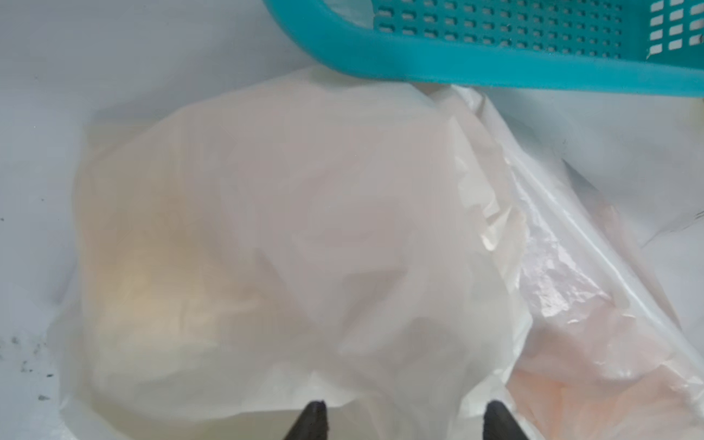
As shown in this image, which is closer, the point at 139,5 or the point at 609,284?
the point at 609,284

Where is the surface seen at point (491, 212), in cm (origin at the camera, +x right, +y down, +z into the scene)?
(4.9, -0.2, 12.2)

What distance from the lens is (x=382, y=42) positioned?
0.113 meters

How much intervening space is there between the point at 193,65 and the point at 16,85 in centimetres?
6.8

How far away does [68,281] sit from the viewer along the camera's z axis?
190 mm

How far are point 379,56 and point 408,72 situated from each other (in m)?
0.011

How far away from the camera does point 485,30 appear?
23.6 cm

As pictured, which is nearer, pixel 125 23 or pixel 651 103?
pixel 125 23

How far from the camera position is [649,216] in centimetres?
31.2

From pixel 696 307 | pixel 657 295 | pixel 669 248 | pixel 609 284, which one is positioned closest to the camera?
pixel 609 284

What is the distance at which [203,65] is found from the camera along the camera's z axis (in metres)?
0.195

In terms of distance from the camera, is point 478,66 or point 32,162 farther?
point 32,162

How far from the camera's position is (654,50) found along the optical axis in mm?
266

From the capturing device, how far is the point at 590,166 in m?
0.282

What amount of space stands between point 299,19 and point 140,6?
4.79 inches

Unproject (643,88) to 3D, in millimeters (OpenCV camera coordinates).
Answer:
(136, -58, 151)

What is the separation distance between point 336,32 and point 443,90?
44 millimetres

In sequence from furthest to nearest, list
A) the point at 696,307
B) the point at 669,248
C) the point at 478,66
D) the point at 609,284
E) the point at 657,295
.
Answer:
the point at 696,307, the point at 669,248, the point at 657,295, the point at 609,284, the point at 478,66

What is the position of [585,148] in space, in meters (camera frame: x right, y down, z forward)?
(0.196, -0.056, 0.279)

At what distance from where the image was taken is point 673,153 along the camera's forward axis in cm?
31.5

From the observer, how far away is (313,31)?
107mm

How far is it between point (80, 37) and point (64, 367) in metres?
0.138

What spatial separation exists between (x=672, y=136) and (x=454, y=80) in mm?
338
